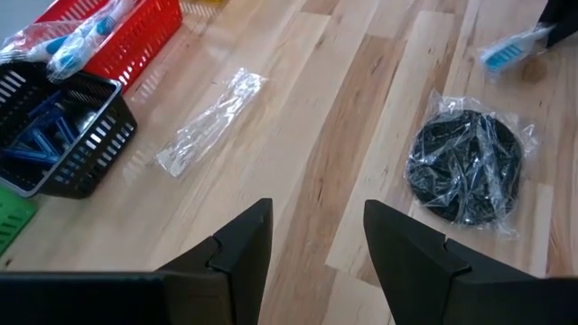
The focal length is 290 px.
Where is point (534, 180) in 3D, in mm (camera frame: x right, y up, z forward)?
(179, -11, 213)

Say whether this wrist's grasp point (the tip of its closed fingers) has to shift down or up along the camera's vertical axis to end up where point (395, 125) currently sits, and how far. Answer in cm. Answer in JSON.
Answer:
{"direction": "up", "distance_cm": 5.3}

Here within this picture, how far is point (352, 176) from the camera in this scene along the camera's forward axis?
0.777ft

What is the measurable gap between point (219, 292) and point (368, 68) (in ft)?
0.896

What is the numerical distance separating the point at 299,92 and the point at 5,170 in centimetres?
29.0

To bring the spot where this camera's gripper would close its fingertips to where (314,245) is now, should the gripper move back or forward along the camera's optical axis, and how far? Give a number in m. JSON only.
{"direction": "forward", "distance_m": 0.108}

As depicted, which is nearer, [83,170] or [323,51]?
[83,170]

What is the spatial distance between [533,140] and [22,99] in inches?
19.08

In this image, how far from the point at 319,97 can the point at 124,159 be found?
0.196 metres

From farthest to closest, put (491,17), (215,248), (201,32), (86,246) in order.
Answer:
1. (201,32)
2. (491,17)
3. (86,246)
4. (215,248)

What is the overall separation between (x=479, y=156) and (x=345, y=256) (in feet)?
0.388

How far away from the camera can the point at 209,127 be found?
281mm

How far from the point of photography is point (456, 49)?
0.908 ft

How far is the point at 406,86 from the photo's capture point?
26.7 cm

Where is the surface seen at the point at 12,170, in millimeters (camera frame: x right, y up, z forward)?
(-270, -5, 280)

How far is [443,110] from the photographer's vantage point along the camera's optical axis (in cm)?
25.0

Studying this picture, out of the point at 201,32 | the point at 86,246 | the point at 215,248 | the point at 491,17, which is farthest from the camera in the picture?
the point at 201,32

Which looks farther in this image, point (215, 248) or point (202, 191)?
point (202, 191)

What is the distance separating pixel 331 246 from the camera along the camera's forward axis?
21.5 centimetres

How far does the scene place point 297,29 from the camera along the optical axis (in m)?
0.323

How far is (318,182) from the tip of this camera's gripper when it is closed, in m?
0.130

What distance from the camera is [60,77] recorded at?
0.242 meters

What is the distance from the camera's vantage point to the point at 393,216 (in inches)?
3.45

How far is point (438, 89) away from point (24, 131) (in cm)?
41.8

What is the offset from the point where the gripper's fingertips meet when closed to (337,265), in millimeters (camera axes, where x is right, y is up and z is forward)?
(23, -53, 99)

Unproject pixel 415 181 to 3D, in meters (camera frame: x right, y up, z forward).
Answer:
(0.093, -0.013, 0.218)

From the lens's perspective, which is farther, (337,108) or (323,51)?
(323,51)
